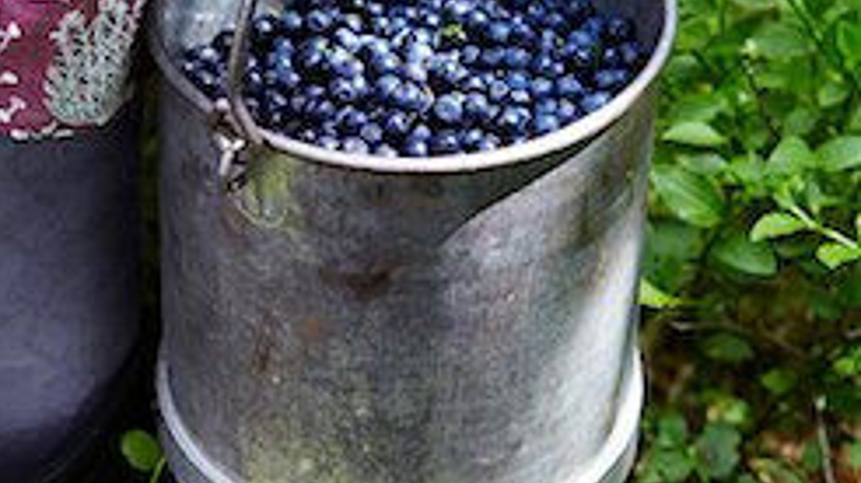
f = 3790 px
Work out how far the metal bucket is from the camera's viewpoint. [m]
About 1.37 m

Give me the range from the camera to the pile of blueberries. [m]
About 1.44 m

Let me know the depth of the bucket rim. [m]
About 1.36 m

Looking at this photo, what's the depth of the spot at (92,47), in m?
About 1.42 m

